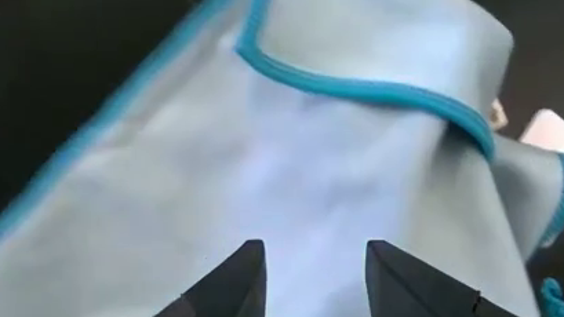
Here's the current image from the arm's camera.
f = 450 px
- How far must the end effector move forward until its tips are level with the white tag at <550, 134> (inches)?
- Looks like 3.4 inches.
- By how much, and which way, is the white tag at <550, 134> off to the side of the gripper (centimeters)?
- Just about 10.4 centimeters right.
